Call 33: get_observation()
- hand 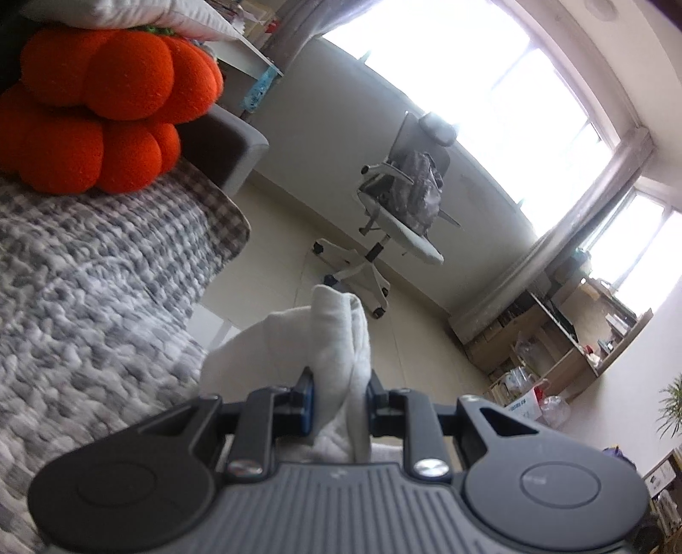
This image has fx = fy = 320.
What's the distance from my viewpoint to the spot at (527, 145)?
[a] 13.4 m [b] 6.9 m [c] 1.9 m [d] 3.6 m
c
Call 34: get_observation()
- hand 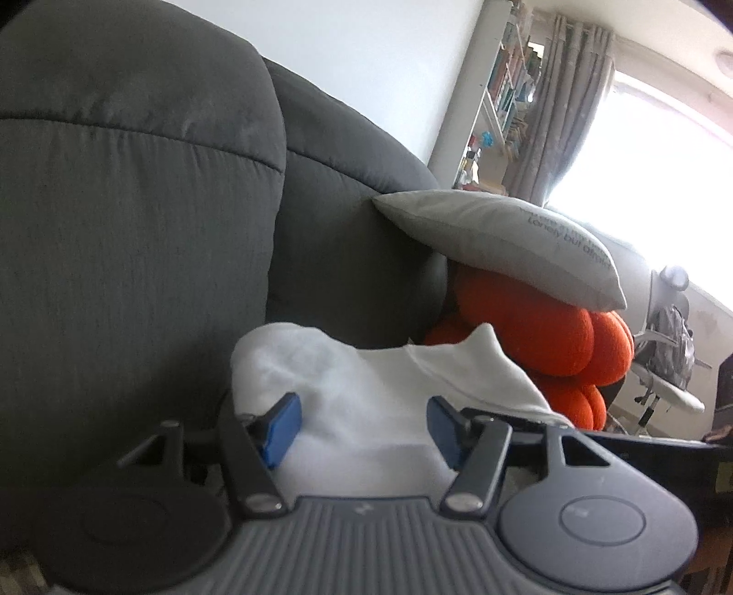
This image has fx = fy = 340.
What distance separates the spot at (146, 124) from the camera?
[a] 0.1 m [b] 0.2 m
b
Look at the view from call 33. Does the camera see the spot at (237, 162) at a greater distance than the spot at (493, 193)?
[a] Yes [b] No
b
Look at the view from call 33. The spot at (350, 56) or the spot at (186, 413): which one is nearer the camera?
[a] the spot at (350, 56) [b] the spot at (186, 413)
b
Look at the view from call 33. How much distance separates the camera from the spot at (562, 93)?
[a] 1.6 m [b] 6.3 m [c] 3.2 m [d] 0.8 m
a
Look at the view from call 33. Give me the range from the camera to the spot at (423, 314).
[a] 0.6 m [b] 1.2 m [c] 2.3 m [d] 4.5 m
c
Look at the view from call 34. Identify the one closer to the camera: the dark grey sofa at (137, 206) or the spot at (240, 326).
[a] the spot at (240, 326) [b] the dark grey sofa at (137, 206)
b
